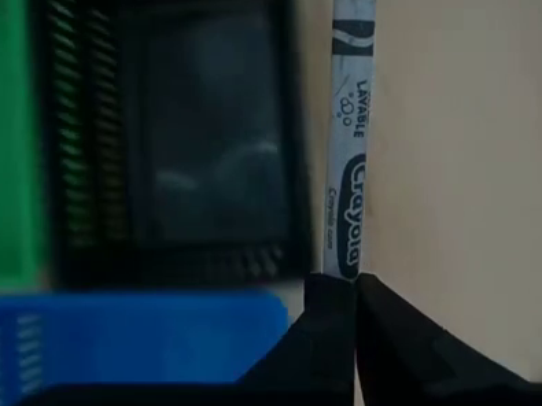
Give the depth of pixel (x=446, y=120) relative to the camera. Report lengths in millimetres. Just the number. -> 219
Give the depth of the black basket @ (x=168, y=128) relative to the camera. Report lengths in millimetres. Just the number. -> 236
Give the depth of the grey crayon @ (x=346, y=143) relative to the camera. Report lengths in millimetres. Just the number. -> 93
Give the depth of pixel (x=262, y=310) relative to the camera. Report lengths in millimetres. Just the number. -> 187
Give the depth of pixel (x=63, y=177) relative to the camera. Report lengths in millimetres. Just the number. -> 200
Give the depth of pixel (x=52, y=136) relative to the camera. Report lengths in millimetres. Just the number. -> 196
